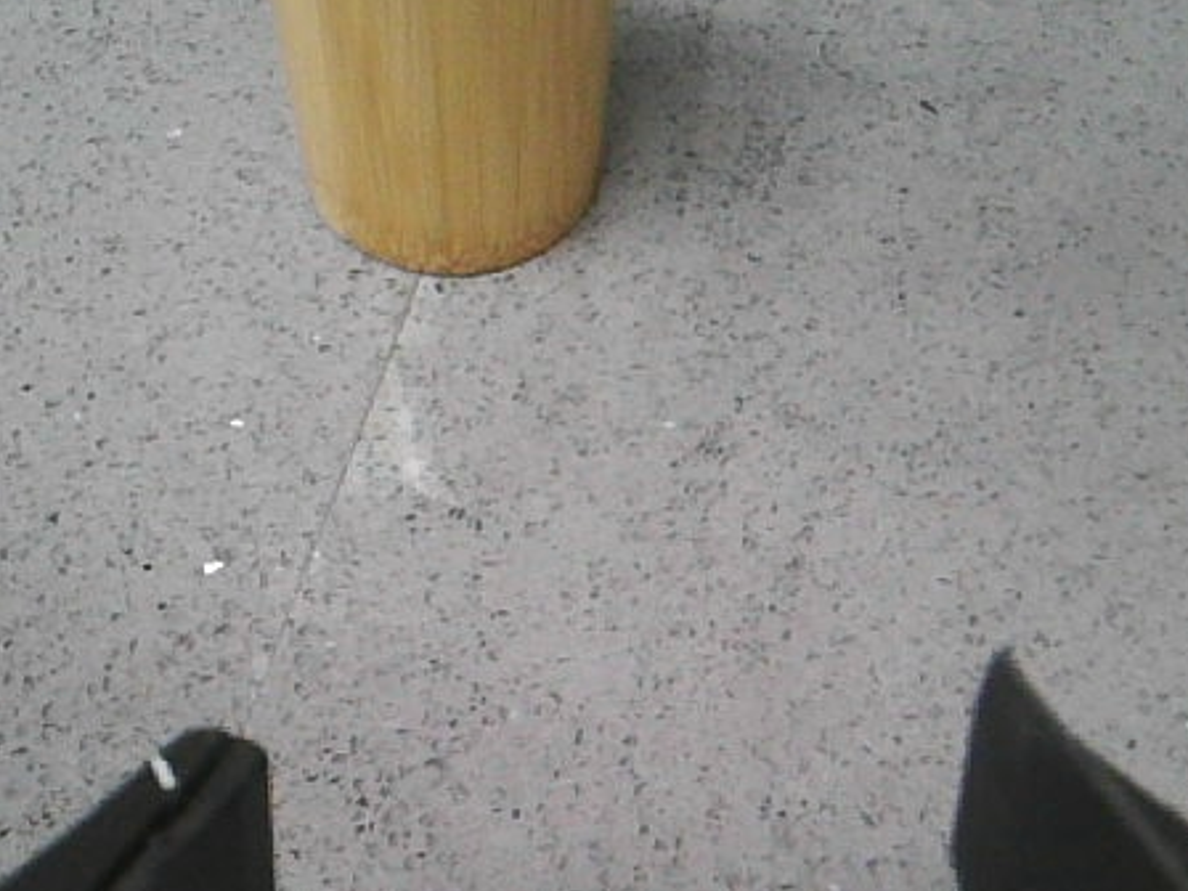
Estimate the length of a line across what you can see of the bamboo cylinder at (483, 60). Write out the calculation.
True size ≈ 7.4 cm
Opposite edges: (287, 60), (608, 60)
Size in the image = 608 - 287 = 321 px
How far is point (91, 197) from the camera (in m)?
0.350
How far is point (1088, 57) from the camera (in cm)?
39.3
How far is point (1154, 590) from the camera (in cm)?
30.4
